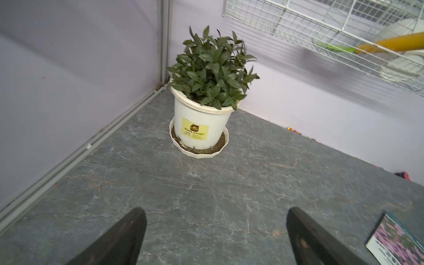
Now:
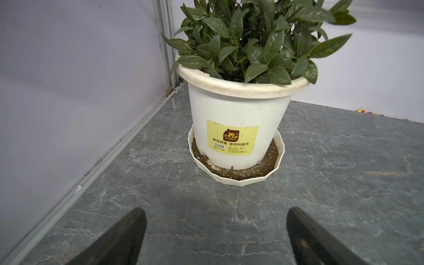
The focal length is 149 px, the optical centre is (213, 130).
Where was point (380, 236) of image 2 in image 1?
[261, 191]
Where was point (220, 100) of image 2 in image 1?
[190, 109]
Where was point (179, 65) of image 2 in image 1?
[171, 86]
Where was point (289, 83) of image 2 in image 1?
[220, 109]
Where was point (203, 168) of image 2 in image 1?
[176, 145]
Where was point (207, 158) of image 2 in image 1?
[180, 139]
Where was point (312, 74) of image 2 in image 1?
[234, 106]
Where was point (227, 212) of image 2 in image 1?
[186, 169]
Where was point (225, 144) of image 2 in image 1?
[191, 132]
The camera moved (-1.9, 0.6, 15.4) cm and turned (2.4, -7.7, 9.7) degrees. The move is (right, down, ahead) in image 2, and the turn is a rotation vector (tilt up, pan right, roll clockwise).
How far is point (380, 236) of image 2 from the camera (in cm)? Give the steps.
Same point in image 1: (261, 191)
Lens distortion: small, but non-square pixels can throw off triangulation
Depth by eye ≈ 18.0 cm
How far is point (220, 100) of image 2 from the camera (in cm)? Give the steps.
Same point in image 1: (190, 109)
Lens distortion: small
With the camera's turn undone = (190, 109) rotated by (-2.4, 7.7, -9.7) degrees = (208, 118)
Disparity in y = 118 - 100 = 18 px
Pixels from centre = 118 - 130 = -12 px
Depth = (focal length * move down - pixels from centre * move ahead) / disparity = (149 * 0.6 - (-12) * 15.4) / 18 = (89.4 - (-184.8)) / 18 = 274.2 / 18 = 15.2 cm
